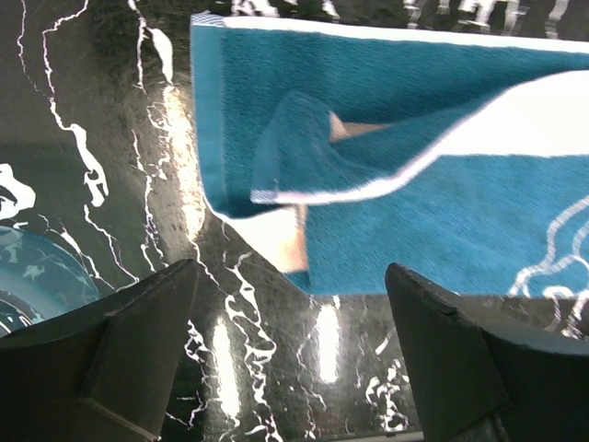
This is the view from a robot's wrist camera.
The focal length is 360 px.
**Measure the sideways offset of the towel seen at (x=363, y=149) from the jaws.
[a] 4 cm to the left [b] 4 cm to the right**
b

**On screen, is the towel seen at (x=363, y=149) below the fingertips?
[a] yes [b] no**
b

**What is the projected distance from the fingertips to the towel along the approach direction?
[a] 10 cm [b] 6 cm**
a

